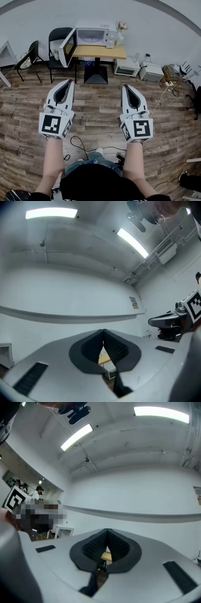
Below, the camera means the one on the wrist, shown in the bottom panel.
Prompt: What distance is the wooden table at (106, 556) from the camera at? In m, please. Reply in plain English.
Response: That's 0.67 m.

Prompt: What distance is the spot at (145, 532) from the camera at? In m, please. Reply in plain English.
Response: That's 0.95 m.

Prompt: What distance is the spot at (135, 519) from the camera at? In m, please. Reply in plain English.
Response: That's 1.15 m.

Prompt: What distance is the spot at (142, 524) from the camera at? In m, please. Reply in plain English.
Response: That's 1.03 m.

